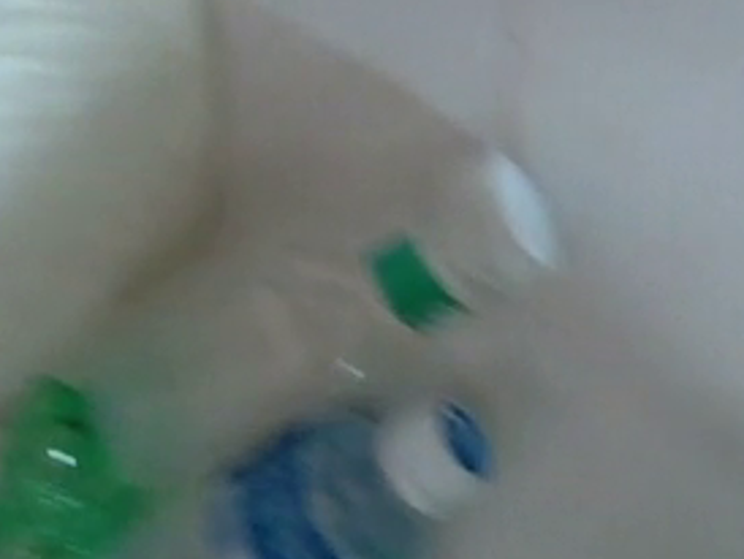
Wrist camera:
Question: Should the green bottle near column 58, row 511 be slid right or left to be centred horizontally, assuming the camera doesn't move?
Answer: Right

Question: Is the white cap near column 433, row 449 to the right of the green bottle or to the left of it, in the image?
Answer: Right

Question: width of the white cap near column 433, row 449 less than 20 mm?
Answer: No

